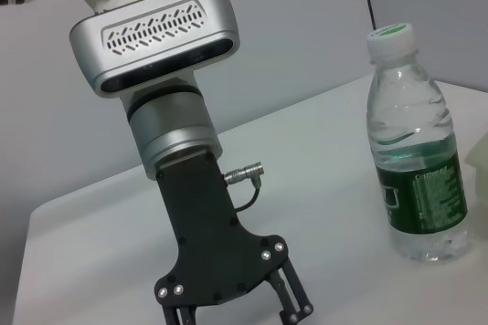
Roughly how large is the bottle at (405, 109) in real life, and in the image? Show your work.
Actual span ~ 17.9 cm
Opposite edges: (389, 25), (436, 260)
Apparent span = sqrt((436 - 389)**2 + (260 - 25)**2) = 240 px
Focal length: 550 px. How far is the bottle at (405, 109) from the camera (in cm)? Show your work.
Distance from the camera = focal length * actual span / apparent span = 550 * 17.9 / 240 = 41.0 cm
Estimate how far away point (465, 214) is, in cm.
41.7
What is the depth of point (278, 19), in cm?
85.0
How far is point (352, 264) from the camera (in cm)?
45.4
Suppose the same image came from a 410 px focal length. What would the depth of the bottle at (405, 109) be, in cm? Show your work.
Distance from the camera = focal length * actual span / apparent span = 410 * 17.9 / 240 = 30.6 cm
